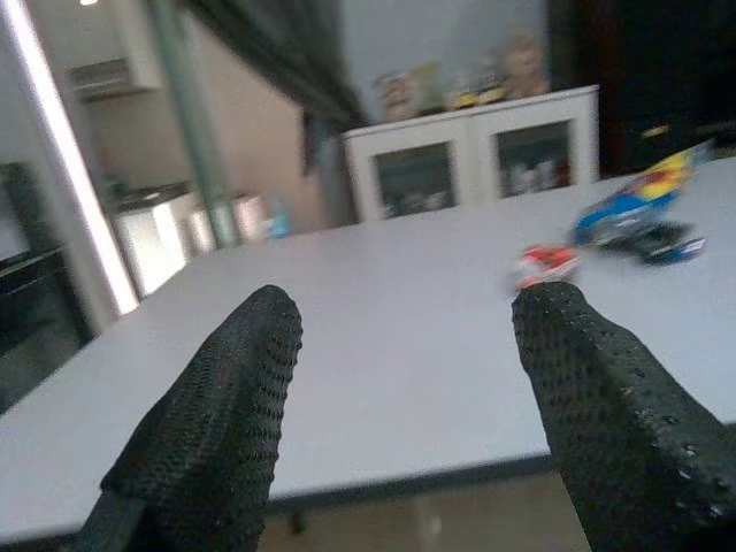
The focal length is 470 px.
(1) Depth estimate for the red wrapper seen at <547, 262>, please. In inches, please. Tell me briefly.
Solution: 19.1 in.
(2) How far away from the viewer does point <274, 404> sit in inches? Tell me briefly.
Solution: Estimated at 3.2 in.
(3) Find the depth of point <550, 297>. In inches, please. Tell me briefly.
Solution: The depth is 3.5 in.
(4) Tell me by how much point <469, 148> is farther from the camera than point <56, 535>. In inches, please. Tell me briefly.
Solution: It's 37.3 in farther away.
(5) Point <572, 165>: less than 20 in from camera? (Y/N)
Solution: N
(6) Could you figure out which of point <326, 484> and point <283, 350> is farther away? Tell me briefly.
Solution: Point <326, 484> is the more distant one.
